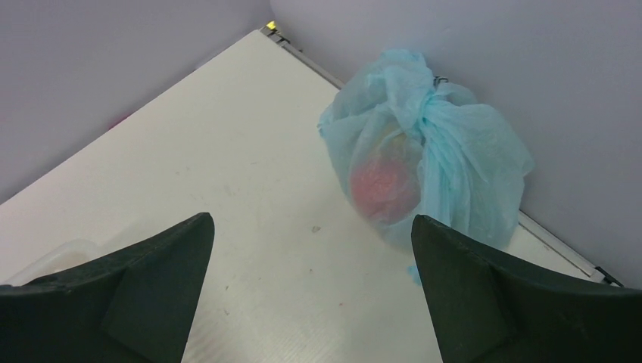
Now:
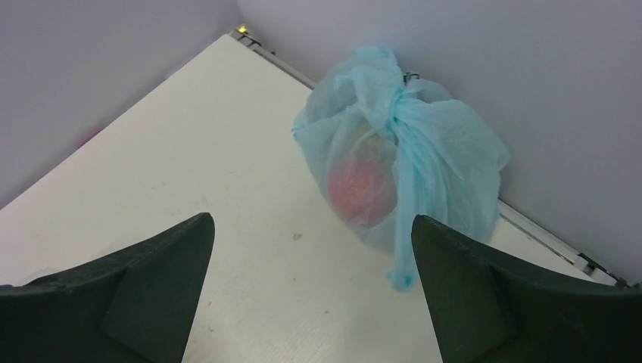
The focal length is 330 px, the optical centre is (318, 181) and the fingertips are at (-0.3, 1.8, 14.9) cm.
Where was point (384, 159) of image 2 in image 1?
[409, 159]
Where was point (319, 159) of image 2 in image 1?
[343, 154]
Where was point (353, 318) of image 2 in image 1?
[367, 312]
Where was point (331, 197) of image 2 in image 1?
[354, 193]
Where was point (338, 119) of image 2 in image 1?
[366, 116]
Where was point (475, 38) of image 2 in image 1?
[506, 46]
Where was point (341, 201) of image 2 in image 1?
[364, 197]
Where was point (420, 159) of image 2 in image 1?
[447, 160]
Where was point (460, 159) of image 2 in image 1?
[486, 163]
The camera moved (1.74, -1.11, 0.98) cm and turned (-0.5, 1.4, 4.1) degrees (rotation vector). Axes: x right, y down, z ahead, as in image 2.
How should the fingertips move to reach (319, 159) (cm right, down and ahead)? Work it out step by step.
Same point in image 1: (343, 154)
Lens distortion: small
Without the rotation = (343, 154) rotated by (0.5, -1.4, -4.1) degrees = (333, 150)
Shift in x = 333 - 319 = 14 px
Pixels from centre = 333 - 318 = 15 px
Depth = (focal length * move right - pixels from centre * move ahead) / shift = (330 * 1.74 - 15 * 0.98) / 14 = (574.2 - 14.7) / 14 = 559.5 / 14 = 40.0 cm
Right of the camera = (x - centre x) * depth / focal length = (319 - 318) * 40.0 / 330 = 0.1 cm
Down from the camera = (y - centre y) * depth / focal length = (159 - 181) * 40.0 / 330 = -2.7 cm
Offset = (right, down, depth) - fingertips = (0.1, -2.7, 40.0) - (-0.3, 1.8, 14.9) = (0.4, -4.5, 25.1) cm
Is that point where the fingertips would close? no
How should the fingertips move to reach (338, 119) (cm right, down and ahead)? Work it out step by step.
Same point in image 1: (366, 116)
Lens distortion: small
Without the rotation = (366, 116) rotated by (0.5, -1.4, -4.1) degrees = (353, 110)
Shift in x = 353 - 338 = 15 px
Pixels from centre = 353 - 318 = 35 px
Depth = (focal length * move right - pixels from centre * move ahead) / shift = (330 * 1.74 - 35 * 0.98) / 15 = (574.2 - 34.3) / 15 = 539.9 / 15 = 36.0 cm
Right of the camera = (x - centre x) * depth / focal length = (338 - 318) * 36.0 / 330 = 2.2 cm
Down from the camera = (y - centre y) * depth / focal length = (119 - 181) * 36.0 / 330 = -6.8 cm
Offset = (right, down, depth) - fingertips = (2.2, -6.8, 36.0) - (-0.3, 1.8, 14.9) = (2.5, -8.6, 21.1) cm
Is that point where the fingertips would close? no
